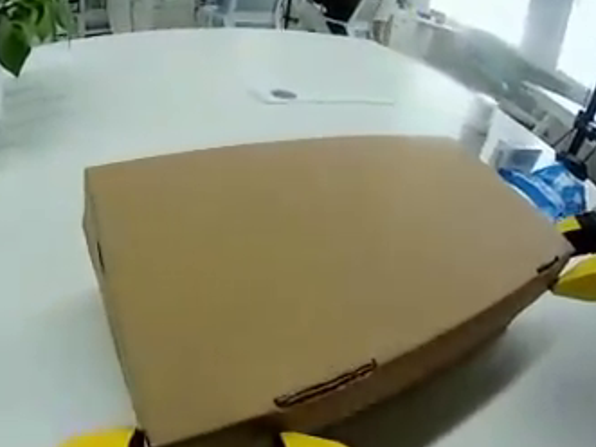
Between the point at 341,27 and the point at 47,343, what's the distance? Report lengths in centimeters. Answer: Roughly 314.7 centimeters.
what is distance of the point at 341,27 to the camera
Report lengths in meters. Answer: Roughly 2.805 meters.
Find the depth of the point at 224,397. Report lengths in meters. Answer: Roughly 0.105 meters.
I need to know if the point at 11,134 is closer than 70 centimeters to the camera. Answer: Yes.
